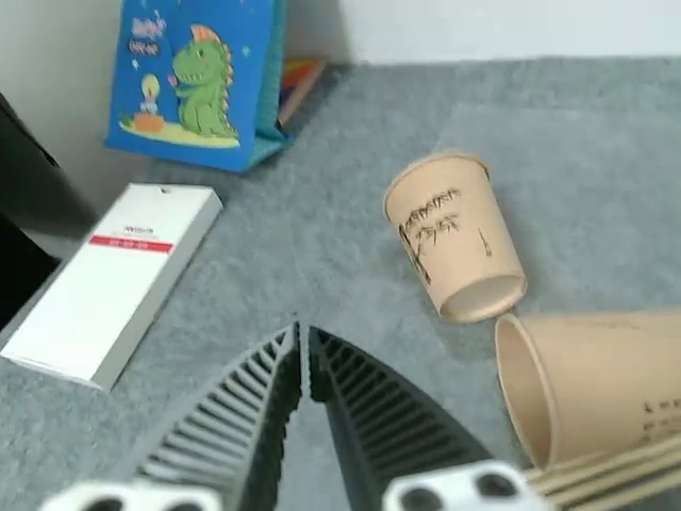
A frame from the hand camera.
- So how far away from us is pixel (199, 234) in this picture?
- 41.3 centimeters
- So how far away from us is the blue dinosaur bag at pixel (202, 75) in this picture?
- 44.6 centimeters
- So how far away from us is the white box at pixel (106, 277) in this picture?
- 38.5 centimeters
